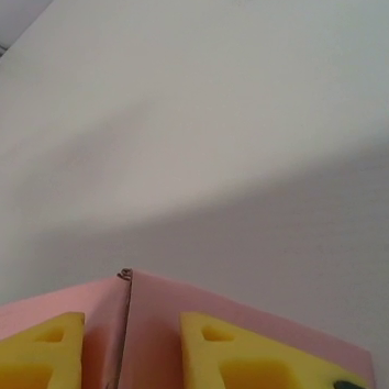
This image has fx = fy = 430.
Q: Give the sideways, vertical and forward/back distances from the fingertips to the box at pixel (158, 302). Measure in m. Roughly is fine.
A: 0.00 metres right, 0.01 metres up, 0.00 metres back
